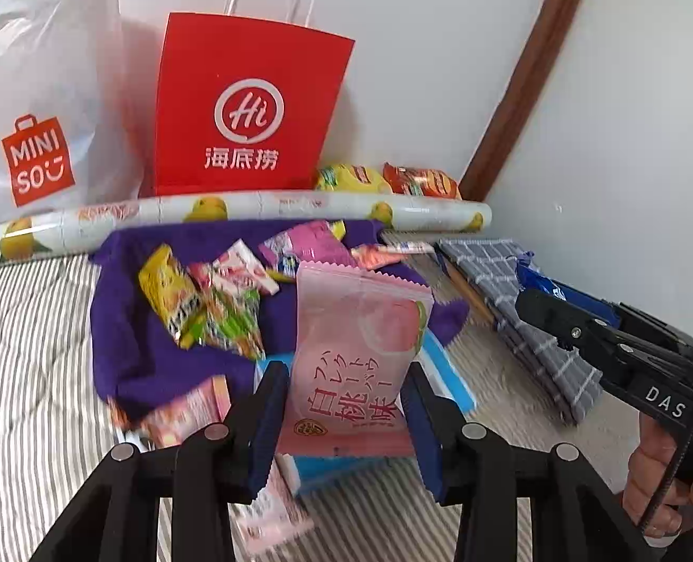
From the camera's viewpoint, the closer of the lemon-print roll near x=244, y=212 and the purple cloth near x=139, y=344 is the purple cloth.
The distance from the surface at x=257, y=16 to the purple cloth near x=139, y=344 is 434 mm.
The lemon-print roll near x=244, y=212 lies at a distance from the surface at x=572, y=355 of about 502 mm.
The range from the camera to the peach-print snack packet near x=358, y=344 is 105 mm.
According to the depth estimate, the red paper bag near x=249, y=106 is 330 mm from the camera.
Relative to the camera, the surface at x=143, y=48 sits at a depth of 280 mm.
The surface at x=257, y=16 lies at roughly 324 mm from the camera.
